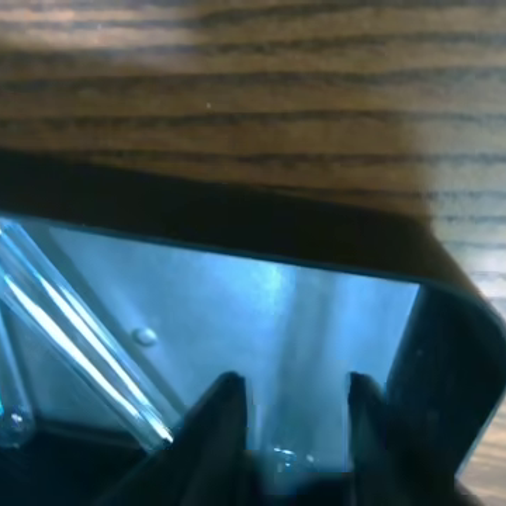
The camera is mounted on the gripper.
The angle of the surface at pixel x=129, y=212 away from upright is 11°.
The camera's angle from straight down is 30°.
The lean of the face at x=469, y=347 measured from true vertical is 8°.
